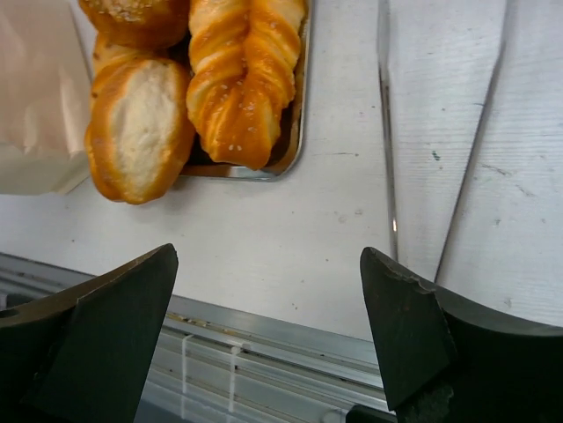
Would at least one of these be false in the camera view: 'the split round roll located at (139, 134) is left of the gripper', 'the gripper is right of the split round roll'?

No.

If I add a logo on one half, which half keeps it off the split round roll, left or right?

Right.

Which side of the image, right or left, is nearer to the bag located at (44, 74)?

Left.

